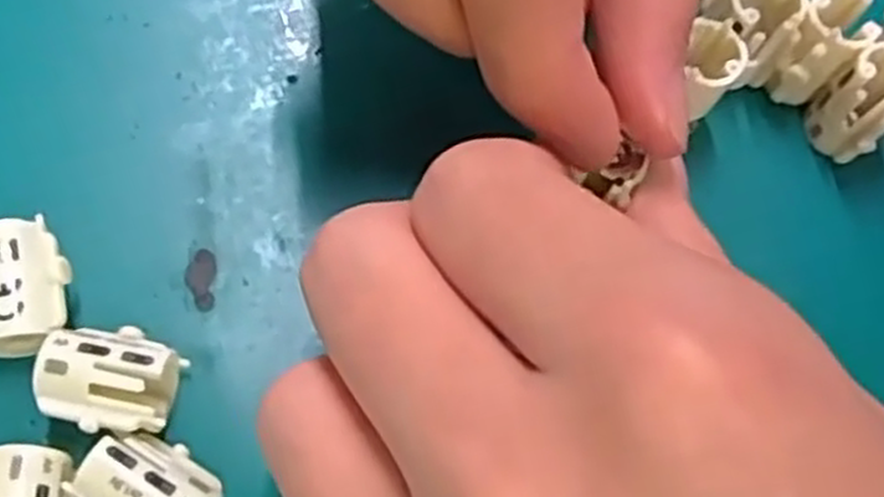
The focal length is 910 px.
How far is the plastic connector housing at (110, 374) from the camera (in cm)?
15.9
